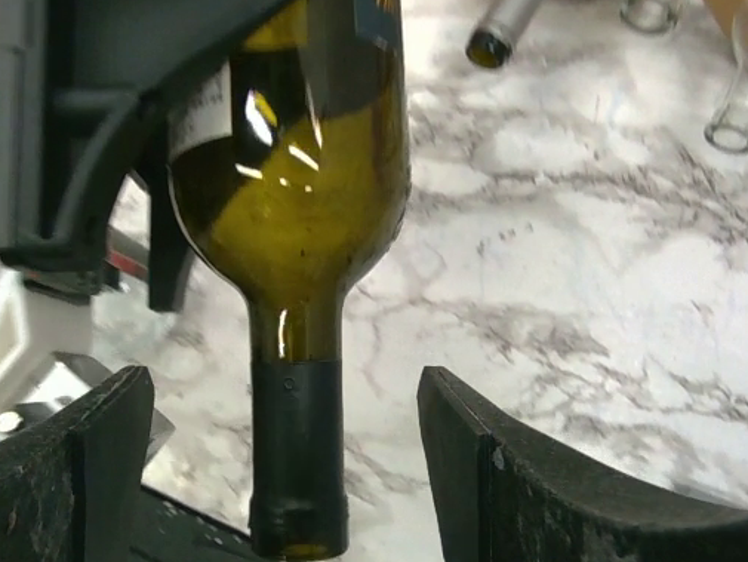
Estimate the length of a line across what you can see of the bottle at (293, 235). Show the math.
Actual span ≈ 14.9 cm
Edges: (281, 12), (311, 560)
Span in pixels = √((311 − 281)² + (560 − 12)²) = 549 px
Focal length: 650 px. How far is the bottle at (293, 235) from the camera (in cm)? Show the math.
Depth = focal length × actual span / span in pixels = 650 × 14.9 / 549 = 17.6 cm
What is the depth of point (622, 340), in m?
0.428
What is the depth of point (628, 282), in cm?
43.4
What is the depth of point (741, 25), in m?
0.386
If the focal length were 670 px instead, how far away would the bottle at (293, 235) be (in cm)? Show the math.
Depth = focal length × actual span / span in pixels = 670 × 14.9 / 549 = 18.2 cm
